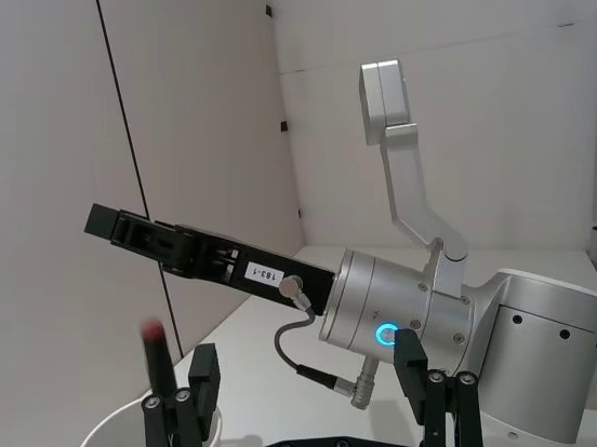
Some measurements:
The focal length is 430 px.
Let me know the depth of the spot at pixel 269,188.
Depth: 76.8 cm.
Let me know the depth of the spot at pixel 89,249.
Depth: 42.5 cm.
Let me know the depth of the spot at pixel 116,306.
Depth: 45.9 cm.
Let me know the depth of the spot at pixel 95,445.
Depth: 27.0 cm.
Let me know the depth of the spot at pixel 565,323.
Depth: 21.6 cm.
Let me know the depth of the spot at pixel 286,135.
Depth: 82.2 cm.
